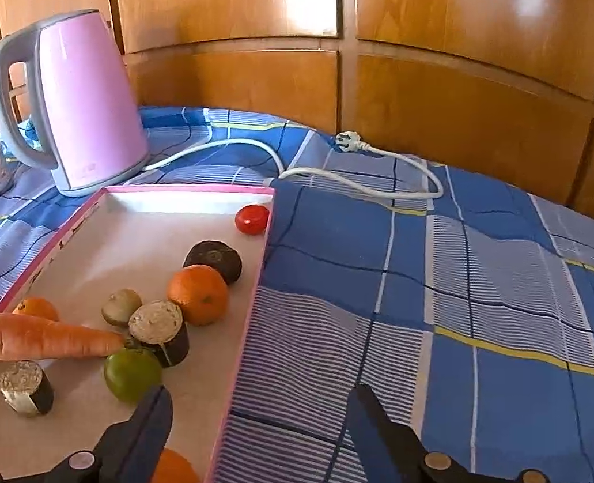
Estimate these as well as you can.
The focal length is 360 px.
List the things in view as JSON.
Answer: ["electric kettle", "power cord with plug", "shallow box", "carrot", "orange fruits", "green fruit", "small red fruit", "dark-skinned cut vegetable pieces", "checked cloth", "wooden panels", "gripper fingers"]
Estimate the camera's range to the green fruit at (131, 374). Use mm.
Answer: The camera sees the green fruit at (131, 374) at a depth of 161 millimeters.
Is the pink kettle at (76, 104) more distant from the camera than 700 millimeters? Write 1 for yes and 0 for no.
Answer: 0
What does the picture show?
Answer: A gripper is over a checked cloth, beside a shallow box of fruit and vegetables and an electric kettle, with wooden panels behind.
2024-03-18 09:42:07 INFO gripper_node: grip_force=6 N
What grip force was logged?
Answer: The logged grip force was 6 N.
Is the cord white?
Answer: Yes, it's white.
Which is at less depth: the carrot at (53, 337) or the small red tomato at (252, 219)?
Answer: Checking the carrot at (53, 337) against the small red tomato at (252, 219), the one with less depth is the carrot.
